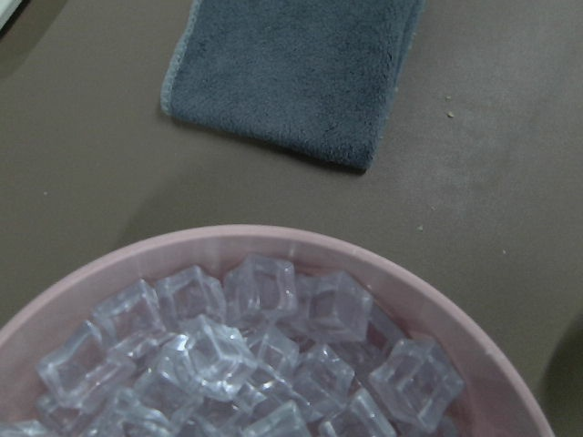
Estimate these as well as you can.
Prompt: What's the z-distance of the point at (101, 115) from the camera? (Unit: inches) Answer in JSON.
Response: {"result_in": 9.6}

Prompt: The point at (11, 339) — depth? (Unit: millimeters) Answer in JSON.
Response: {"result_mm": 152}

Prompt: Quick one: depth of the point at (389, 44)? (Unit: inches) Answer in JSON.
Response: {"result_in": 9.2}

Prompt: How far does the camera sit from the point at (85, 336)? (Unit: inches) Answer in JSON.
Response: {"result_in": 6.2}

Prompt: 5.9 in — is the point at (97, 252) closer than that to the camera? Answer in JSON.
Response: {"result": false}

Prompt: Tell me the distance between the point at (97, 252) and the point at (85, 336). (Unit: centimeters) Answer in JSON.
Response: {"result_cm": 8.4}

